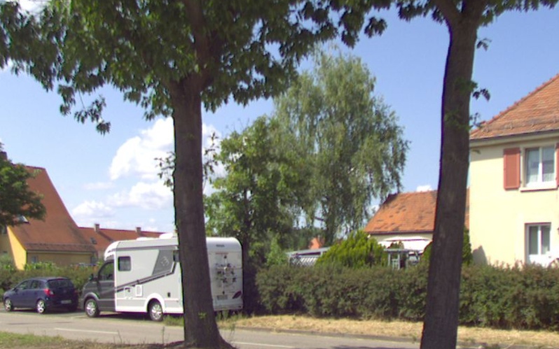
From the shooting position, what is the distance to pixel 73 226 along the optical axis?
60.4 meters

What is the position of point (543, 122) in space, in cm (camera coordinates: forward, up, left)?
(2586, 172, -927)

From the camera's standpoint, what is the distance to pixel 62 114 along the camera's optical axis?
483 inches

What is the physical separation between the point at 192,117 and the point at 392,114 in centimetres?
2766

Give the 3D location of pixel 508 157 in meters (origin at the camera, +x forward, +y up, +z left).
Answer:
(26.40, 0.52, -8.27)

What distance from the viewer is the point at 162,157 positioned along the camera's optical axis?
1052 centimetres

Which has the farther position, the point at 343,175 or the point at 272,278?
the point at 343,175

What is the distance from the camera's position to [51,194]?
62.4 m

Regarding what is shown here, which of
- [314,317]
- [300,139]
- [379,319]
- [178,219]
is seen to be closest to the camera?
[178,219]

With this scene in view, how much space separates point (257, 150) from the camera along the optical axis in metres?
24.8

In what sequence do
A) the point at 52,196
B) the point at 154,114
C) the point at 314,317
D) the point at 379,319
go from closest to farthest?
the point at 154,114 < the point at 379,319 < the point at 314,317 < the point at 52,196

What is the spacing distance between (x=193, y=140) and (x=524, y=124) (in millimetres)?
18786

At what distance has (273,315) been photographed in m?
23.4

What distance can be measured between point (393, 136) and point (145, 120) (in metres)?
26.8

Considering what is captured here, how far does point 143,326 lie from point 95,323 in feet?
7.41

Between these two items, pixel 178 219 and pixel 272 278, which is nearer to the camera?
pixel 178 219

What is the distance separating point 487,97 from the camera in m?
8.02

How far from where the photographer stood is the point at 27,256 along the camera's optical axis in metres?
53.4

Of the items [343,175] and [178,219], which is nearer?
[178,219]

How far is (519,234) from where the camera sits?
25.8 meters

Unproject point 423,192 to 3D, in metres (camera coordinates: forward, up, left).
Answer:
(34.22, -0.91, -6.81)

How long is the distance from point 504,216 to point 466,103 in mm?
19417

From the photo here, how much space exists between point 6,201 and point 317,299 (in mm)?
21212
